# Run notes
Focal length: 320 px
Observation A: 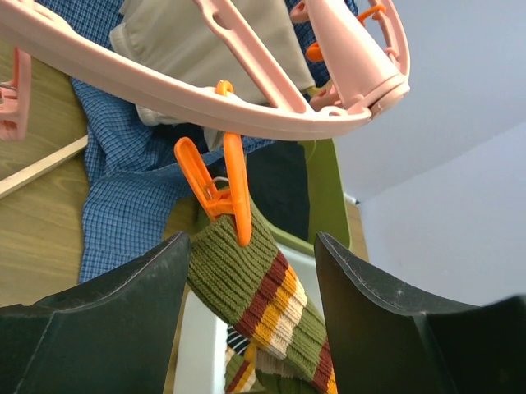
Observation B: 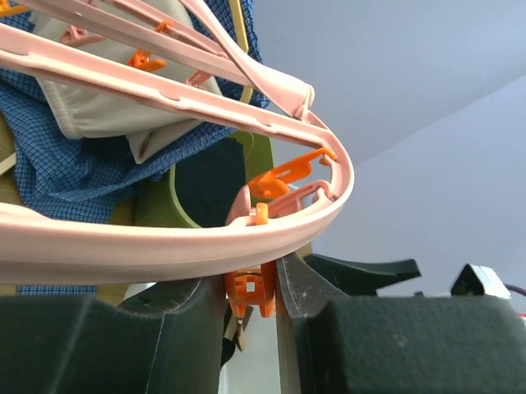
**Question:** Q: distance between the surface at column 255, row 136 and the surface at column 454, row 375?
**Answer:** around 83.4 cm

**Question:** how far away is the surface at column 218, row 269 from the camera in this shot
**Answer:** around 9.6 cm

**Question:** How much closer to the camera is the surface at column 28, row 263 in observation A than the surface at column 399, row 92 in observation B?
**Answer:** 45.9 cm

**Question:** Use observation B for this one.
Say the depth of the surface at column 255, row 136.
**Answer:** around 84.1 cm

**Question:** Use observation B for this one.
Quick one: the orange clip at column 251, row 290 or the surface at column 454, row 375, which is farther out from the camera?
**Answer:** the orange clip at column 251, row 290

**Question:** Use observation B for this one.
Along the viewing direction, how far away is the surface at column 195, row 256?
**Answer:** around 8.7 cm

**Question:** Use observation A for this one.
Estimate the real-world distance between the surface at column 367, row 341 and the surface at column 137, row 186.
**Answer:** around 47.3 cm

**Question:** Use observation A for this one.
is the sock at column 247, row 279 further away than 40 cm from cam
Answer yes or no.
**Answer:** no

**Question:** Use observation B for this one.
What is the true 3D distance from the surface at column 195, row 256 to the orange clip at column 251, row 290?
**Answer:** around 4.4 cm

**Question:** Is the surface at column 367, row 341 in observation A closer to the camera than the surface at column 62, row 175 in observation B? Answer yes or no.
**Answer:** yes

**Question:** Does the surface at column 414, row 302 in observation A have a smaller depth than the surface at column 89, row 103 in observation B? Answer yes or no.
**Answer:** yes

